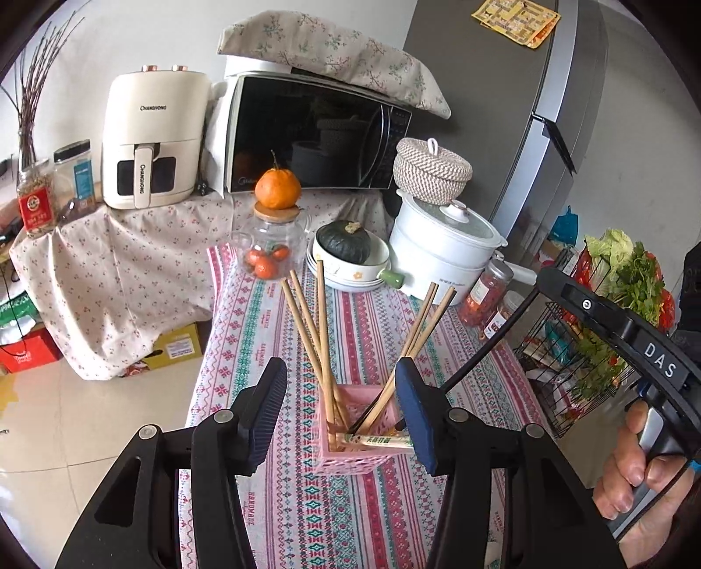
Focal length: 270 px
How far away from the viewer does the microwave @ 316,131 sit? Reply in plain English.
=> Looking through the camera, the microwave @ 316,131 is about 50.3 cm away.
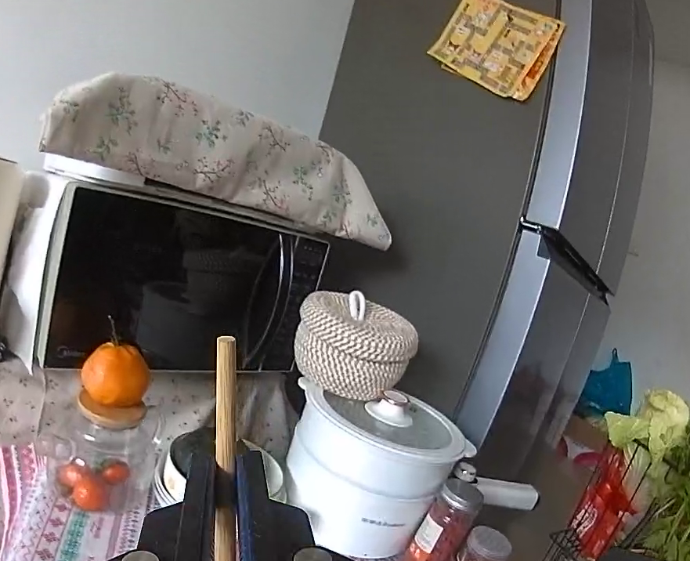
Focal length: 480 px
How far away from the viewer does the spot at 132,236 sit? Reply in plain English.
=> Looking through the camera, the spot at 132,236 is about 57.4 cm away.
